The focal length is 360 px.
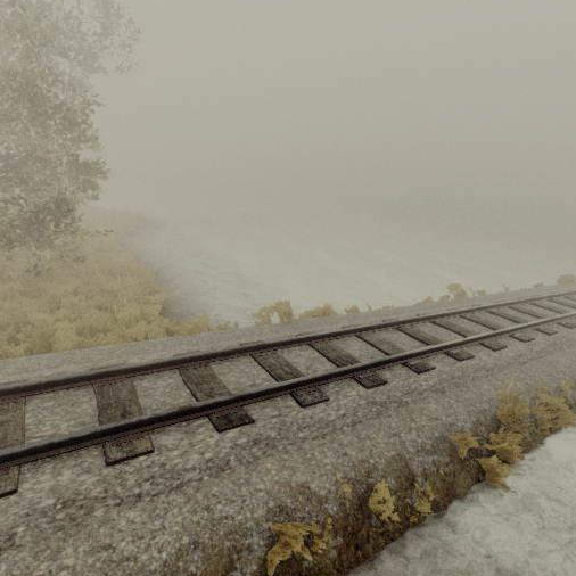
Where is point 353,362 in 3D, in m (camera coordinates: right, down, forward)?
(1.36, 1.55, 7.34)

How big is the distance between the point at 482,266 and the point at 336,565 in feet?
88.8

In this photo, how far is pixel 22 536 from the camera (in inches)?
142

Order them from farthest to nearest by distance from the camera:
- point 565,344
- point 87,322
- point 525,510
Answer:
point 565,344
point 87,322
point 525,510

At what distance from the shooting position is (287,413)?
562cm

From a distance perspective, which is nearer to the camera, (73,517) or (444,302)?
(73,517)

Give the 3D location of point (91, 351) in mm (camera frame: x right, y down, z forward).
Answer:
(-3900, 1289, 7451)

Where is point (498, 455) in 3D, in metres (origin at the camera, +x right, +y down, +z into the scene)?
(3.57, 2.86, 5.79)

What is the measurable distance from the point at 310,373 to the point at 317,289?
30.3ft

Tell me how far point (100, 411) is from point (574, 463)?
27.1 feet

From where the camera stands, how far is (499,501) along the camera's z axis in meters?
5.24

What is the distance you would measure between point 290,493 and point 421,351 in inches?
182

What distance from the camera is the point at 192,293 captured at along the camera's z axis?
527 inches

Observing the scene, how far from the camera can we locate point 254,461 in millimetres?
4800

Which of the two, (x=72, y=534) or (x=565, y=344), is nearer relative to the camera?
(x=72, y=534)

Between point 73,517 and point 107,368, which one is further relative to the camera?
point 107,368

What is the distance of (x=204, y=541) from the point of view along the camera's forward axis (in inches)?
146

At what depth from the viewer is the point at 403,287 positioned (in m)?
18.4

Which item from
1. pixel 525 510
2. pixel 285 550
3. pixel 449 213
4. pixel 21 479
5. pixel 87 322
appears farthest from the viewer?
pixel 449 213

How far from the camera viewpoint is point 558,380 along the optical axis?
304 inches
